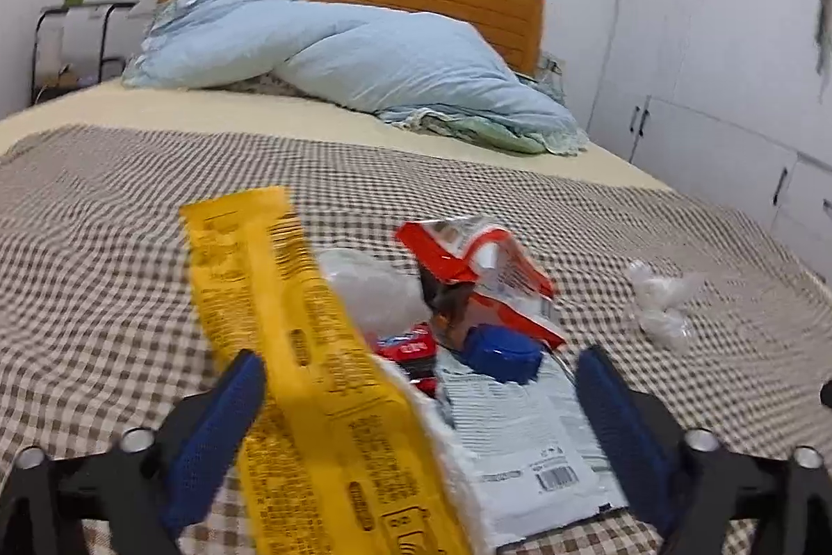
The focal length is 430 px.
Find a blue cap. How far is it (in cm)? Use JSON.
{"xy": [502, 355], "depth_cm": 24.5}
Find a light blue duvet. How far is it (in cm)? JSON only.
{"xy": [354, 63], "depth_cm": 108.5}
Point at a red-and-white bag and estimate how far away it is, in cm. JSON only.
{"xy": [485, 272], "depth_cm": 24.8}
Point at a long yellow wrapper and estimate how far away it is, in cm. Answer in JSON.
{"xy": [326, 418], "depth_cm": 15.3}
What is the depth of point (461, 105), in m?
1.024
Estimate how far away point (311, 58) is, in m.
1.148
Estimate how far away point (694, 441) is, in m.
0.065
